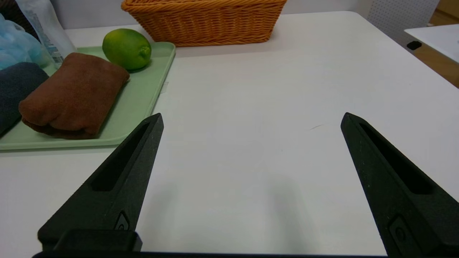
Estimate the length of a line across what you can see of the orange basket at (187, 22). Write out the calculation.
True size ≈ 24.4 cm
Edges: (138, 23), (275, 23)
Size in pixels = 275 - 138 = 137 px
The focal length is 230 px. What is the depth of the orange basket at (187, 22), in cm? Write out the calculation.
Distance from the camera = focal length * true size / size in pixels = 230 * 24.4 / 137 = 41.0 cm
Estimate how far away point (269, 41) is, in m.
0.467
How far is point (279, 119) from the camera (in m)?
0.273
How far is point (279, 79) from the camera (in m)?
0.345
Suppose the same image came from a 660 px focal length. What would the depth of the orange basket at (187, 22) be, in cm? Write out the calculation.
Distance from the camera = focal length * true size / size in pixels = 660 * 24.4 / 137 = 117.5 cm
